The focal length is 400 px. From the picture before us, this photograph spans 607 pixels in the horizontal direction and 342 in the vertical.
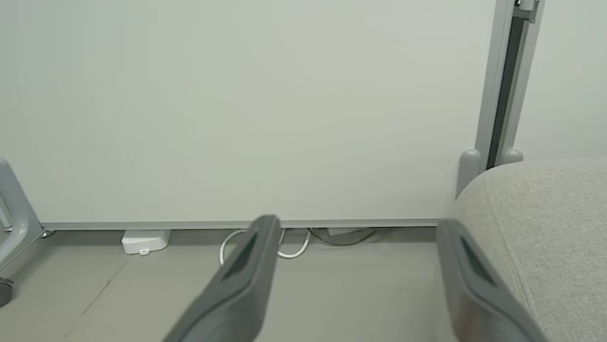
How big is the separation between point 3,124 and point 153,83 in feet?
1.071

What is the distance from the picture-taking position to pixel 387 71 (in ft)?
2.235

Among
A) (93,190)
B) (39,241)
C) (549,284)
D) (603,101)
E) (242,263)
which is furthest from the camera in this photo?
(39,241)

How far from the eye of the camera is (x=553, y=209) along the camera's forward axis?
347 mm

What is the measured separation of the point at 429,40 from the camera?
0.647 metres

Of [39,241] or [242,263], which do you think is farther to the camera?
[39,241]

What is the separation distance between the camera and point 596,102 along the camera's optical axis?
0.644m

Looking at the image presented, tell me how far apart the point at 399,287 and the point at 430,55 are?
1.417 feet

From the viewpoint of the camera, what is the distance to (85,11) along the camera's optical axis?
27.88 inches

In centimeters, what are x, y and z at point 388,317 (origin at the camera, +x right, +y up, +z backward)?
(15.2, -26.5, -68.8)

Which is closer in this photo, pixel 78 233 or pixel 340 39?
pixel 340 39

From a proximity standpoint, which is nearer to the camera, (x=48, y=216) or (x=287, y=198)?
(x=287, y=198)

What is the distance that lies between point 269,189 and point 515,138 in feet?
1.603

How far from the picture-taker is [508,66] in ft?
2.147

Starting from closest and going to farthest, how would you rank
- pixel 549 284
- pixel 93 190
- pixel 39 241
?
pixel 549 284 → pixel 93 190 → pixel 39 241

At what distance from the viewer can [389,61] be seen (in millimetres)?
672

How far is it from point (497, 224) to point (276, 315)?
48.1 centimetres

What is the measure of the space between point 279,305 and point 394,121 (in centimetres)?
40.4

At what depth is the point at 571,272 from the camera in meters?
0.273

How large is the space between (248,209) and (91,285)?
35.6 cm

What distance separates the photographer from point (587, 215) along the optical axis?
0.323 metres

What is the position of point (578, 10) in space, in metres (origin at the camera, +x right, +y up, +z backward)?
(0.430, 0.256, -0.585)

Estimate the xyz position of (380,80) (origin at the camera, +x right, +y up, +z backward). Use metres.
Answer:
(0.133, 0.156, -0.690)
